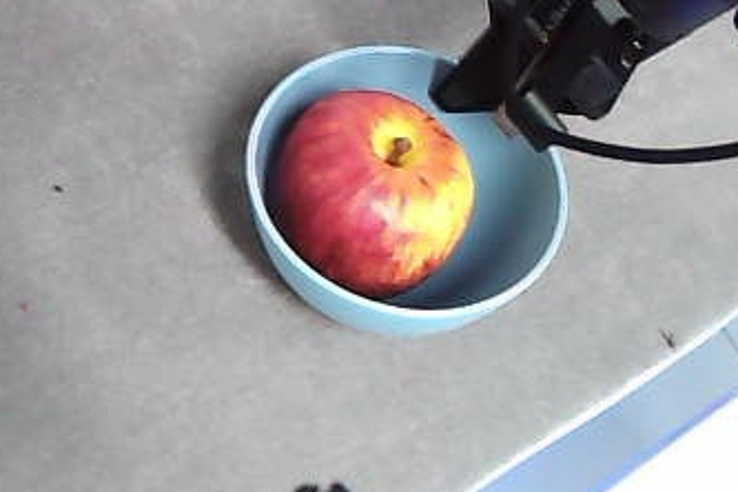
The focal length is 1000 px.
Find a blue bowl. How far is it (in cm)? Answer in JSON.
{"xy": [508, 247], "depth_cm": 39.6}
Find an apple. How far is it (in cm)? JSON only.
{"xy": [371, 180], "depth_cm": 35.7}
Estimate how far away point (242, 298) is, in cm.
39.4
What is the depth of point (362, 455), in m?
0.39
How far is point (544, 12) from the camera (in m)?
0.35
